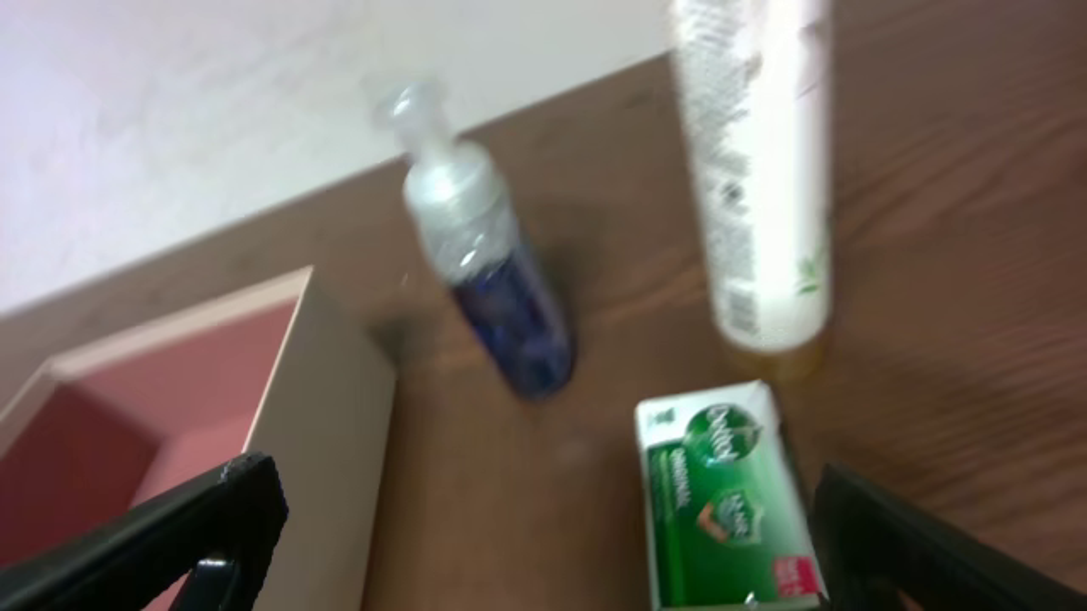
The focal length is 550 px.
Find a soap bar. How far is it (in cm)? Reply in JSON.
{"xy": [734, 560], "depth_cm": 18.4}
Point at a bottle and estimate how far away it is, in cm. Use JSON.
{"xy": [481, 257], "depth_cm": 23.9}
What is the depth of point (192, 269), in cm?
58.9
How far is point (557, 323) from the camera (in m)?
0.28
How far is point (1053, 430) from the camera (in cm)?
20.3
